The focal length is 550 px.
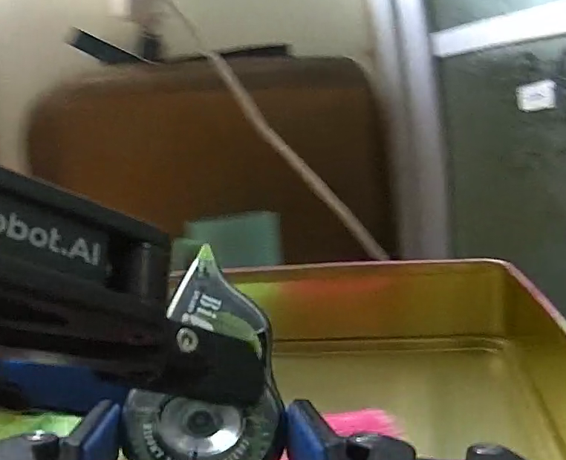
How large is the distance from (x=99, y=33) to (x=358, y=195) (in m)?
0.310

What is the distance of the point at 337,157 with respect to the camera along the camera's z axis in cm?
57.0

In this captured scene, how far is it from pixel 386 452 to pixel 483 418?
0.230 metres

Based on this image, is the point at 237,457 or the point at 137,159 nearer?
the point at 237,457

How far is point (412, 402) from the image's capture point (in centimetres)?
32.1

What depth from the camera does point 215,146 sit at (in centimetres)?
52.5

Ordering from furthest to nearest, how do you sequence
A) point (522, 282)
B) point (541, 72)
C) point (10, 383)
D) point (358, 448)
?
point (541, 72) → point (522, 282) → point (10, 383) → point (358, 448)

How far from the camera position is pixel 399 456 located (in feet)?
0.290

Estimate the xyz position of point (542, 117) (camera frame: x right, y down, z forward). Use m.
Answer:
(0.206, -0.090, 0.398)

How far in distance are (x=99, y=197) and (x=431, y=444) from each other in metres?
0.370

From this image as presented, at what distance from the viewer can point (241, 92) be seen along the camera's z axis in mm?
526

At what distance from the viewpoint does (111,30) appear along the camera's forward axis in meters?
0.503

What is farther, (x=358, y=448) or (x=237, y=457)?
(x=237, y=457)

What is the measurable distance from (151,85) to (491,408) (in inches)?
15.76

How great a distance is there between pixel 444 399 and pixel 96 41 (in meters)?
0.440

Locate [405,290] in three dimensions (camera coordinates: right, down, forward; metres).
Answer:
(0.091, 0.043, 0.400)

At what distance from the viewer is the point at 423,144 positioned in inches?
21.92

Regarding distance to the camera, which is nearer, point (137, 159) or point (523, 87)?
point (523, 87)

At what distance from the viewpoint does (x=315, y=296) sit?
0.414m

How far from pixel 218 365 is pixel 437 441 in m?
0.192

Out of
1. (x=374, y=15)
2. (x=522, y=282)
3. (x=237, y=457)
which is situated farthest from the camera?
(x=374, y=15)

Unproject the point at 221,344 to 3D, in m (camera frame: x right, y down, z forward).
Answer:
(-0.014, 0.027, 0.128)

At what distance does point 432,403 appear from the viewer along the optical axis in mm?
317
